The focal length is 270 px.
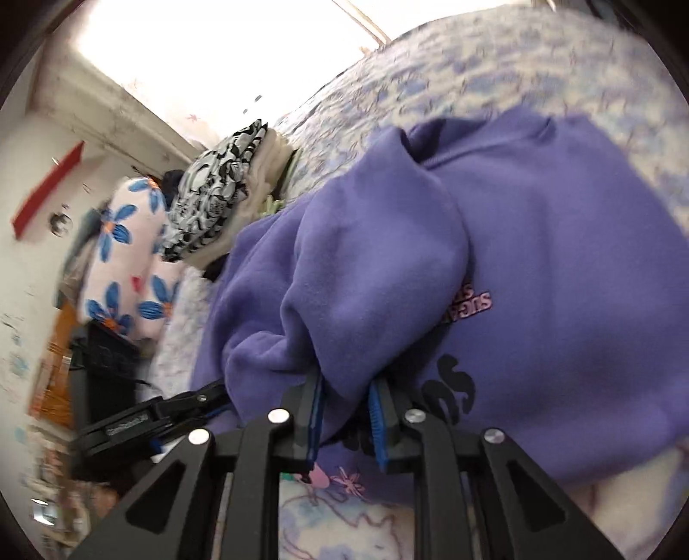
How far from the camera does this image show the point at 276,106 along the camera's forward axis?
3.453ft

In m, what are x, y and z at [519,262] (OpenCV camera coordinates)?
(0.088, -0.017, 0.112)

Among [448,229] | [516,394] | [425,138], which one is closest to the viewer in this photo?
[516,394]

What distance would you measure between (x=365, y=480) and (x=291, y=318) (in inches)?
3.74

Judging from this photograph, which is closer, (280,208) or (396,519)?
(396,519)

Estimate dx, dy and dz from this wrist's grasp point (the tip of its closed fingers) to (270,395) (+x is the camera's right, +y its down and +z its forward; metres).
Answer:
(-0.042, 0.018, 0.006)

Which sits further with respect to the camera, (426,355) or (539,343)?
(426,355)

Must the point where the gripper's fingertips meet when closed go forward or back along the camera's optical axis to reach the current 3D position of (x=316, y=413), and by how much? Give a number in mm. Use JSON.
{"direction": "back", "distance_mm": 47}

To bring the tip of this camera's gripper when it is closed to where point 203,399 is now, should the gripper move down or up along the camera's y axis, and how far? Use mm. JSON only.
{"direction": "down", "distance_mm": 33}

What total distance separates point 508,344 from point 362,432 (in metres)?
0.087

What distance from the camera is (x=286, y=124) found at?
0.897 metres

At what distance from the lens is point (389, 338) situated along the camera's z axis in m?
0.113

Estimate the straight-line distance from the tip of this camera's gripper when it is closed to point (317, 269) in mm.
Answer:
53

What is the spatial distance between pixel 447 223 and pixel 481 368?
0.074 m

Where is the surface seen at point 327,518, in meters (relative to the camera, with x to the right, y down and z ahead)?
(-0.012, 0.150, 0.132)

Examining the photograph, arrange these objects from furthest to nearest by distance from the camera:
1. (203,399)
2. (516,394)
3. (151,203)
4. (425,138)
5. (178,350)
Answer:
(151,203) → (178,350) → (425,138) → (203,399) → (516,394)

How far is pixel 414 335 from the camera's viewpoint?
0.379 ft

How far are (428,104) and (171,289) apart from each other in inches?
35.06

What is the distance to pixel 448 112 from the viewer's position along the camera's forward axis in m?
0.256

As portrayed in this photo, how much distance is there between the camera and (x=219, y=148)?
0.504 metres

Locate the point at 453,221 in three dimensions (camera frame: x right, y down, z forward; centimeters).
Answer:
(5.6, -3.9, 12.5)

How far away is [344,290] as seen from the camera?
12.8 centimetres

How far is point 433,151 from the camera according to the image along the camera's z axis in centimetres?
19.6

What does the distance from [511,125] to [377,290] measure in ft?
0.648

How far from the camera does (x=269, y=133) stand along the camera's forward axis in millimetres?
463

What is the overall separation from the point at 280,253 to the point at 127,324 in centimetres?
77.8

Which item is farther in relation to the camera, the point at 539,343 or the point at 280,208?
the point at 280,208
